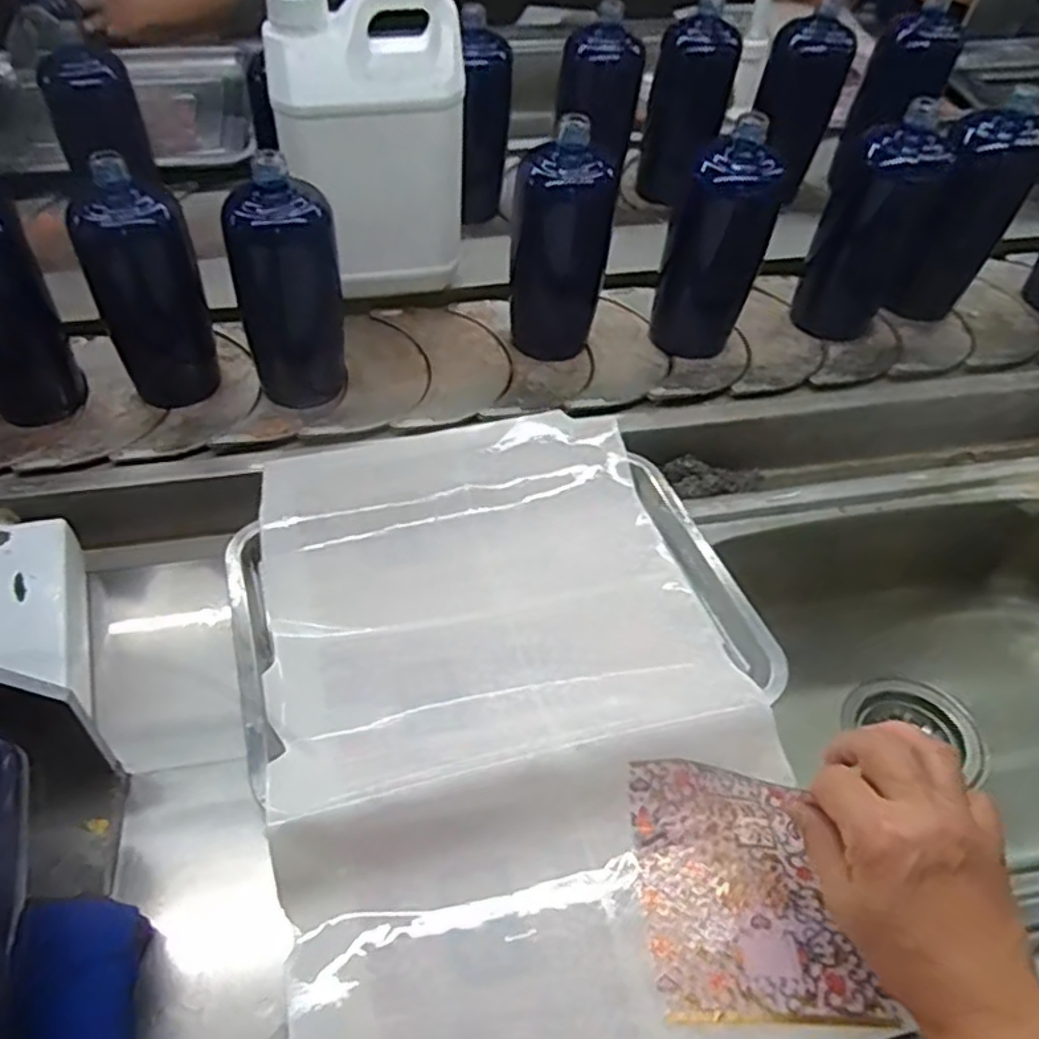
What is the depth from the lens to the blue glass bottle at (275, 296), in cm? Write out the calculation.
Edge pixels: (265, 150), (307, 410)
True size across the view: about 21.1 cm
Size in pixels = sqrt((307 - 265)^2 + (410 - 150)^2) = 263 px
Focal length: about 760 px
Depth = focal length * true size / size in pixels = 760 * 21.1 / 263 = 61.0 cm
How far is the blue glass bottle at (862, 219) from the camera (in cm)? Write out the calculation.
Edge pixels: (930, 97), (813, 337)
True size across the view: about 23.8 cm
Size in pixels = sqrt((930 - 813)^2 + (337 - 97)^2) = 267 px
Depth = focal length * true size / size in pixels = 760 * 23.8 / 267 = 67.7 cm
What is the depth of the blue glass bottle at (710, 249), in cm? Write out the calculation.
Edge pixels: (759, 111), (675, 358)
True size across the view: about 22.5 cm
Size in pixels = sqrt((759 - 675)^2 + (358 - 111)^2) = 261 px
Depth = focal length * true size / size in pixels = 760 * 22.5 / 261 = 65.5 cm
